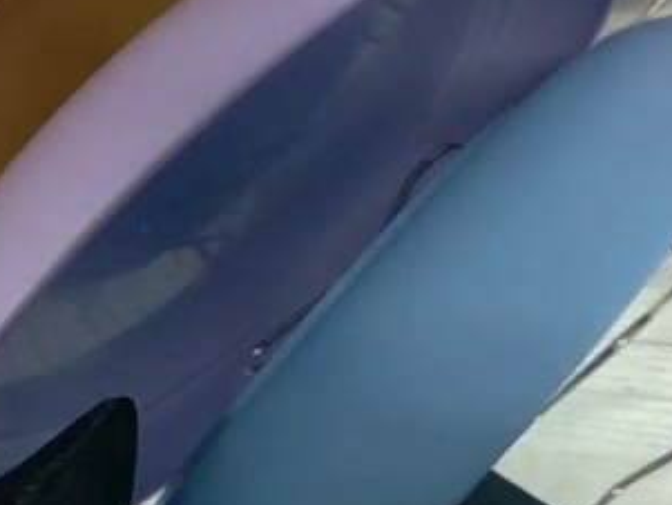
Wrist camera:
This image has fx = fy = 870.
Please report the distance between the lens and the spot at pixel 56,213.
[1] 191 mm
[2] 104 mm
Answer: 2
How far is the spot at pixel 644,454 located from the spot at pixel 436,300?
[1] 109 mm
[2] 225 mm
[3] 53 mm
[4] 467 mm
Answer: 2
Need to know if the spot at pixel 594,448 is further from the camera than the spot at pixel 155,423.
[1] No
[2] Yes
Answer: 2
